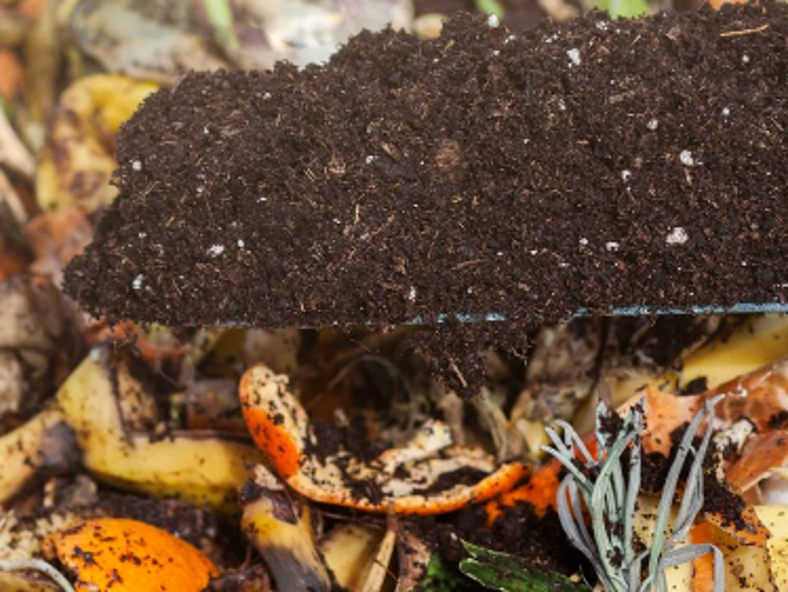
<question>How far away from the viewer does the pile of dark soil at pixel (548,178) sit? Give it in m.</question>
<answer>0.301 m</answer>
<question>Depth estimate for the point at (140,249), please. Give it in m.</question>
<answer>0.312 m</answer>
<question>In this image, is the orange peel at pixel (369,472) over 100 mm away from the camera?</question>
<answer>yes</answer>
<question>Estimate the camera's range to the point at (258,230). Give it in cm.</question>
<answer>30.7 cm</answer>
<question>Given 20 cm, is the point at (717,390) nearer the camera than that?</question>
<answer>no</answer>
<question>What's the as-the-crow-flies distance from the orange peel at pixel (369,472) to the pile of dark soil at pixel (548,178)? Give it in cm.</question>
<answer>6.2 cm</answer>
